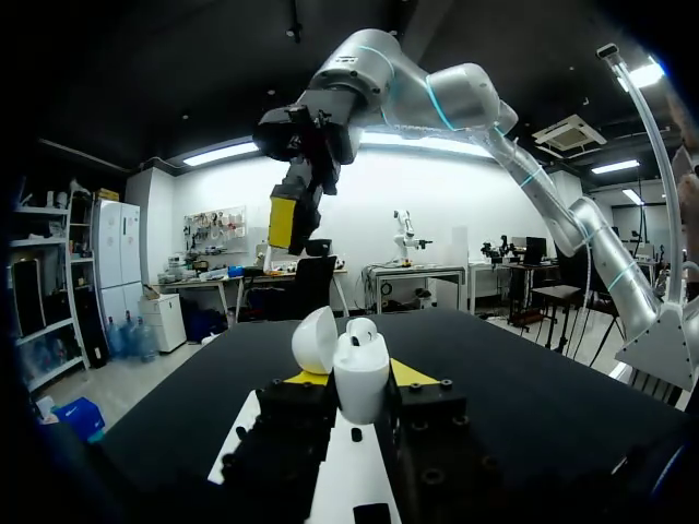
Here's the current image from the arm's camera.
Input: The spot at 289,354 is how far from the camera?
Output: Roughly 0.41 metres.
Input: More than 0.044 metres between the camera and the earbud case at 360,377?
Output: yes
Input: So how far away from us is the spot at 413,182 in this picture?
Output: I'd estimate 3.13 metres.
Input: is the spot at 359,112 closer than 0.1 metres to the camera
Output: no
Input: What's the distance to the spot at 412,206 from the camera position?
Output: About 3.14 metres.
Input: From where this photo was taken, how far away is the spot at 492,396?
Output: It's about 0.24 metres away.
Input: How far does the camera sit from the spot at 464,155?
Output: The depth is 3.20 metres.
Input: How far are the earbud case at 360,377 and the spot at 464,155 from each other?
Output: About 4.07 metres, straight-line.
